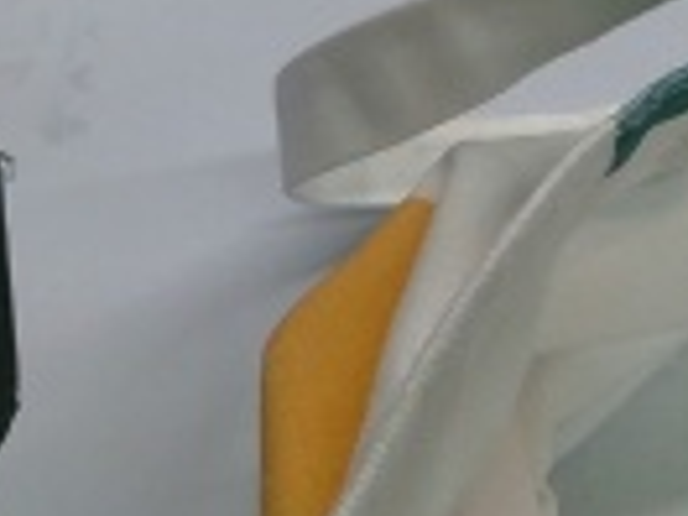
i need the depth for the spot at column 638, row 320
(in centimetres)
22.5 centimetres.
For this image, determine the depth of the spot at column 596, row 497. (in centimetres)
24.1 centimetres.
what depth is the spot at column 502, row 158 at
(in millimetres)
193 millimetres.
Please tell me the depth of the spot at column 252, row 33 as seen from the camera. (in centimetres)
34.1 centimetres.
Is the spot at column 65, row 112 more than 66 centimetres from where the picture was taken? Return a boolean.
False
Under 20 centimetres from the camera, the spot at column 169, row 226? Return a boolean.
False
